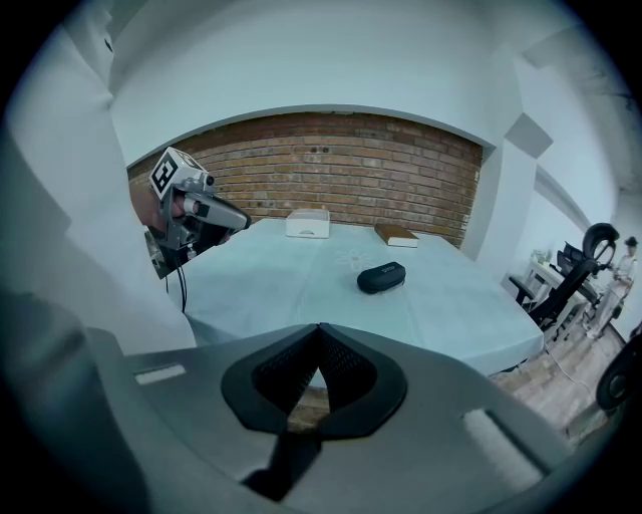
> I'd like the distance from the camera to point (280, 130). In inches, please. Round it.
31 inches.
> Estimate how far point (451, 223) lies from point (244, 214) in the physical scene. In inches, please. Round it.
49 inches.
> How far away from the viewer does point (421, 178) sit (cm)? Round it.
80 centimeters.
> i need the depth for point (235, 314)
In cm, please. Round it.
29 centimeters.
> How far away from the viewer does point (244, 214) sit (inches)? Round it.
9 inches.
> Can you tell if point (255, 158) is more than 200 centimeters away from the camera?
No.
